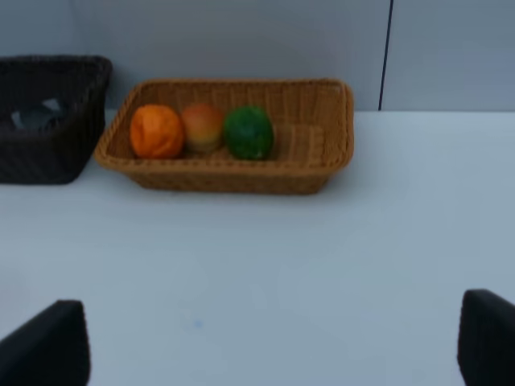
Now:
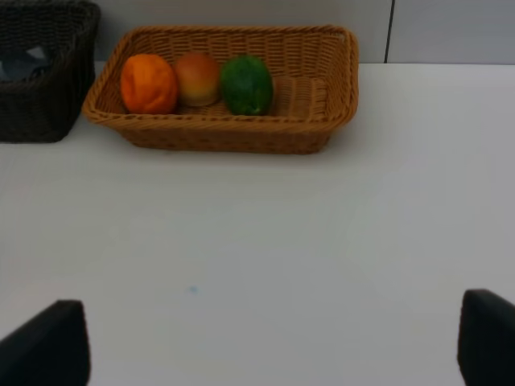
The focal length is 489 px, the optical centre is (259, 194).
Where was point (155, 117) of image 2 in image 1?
[163, 163]
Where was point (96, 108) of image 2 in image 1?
[106, 154]
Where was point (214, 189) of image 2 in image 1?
[218, 230]
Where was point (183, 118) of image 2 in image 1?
[189, 163]
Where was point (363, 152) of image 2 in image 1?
[360, 194]
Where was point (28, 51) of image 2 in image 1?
[44, 103]
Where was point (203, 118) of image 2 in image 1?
[208, 163]
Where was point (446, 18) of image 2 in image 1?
[435, 70]
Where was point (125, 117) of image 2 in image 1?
[135, 162]
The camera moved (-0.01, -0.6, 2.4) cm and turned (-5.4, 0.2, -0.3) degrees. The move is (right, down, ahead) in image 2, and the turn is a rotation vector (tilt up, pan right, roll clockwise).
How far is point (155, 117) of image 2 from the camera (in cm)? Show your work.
Same point in image 1: (163, 163)
Lens distortion: small
Without the rotation = (163, 163) rotated by (5.4, -0.2, 0.3) degrees = (160, 116)
Disparity in x = 160 - 155 = 5 px, too small to triangulate
Depth ≈ 51.7 cm
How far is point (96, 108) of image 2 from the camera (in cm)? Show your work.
Same point in image 1: (106, 154)
Lens distortion: small
Without the rotation = (106, 154) rotated by (5.4, -0.2, 0.3) degrees = (103, 106)
Disparity in x = 103 - 96 = 7 px, too small to triangulate
Depth ≈ 54.0 cm
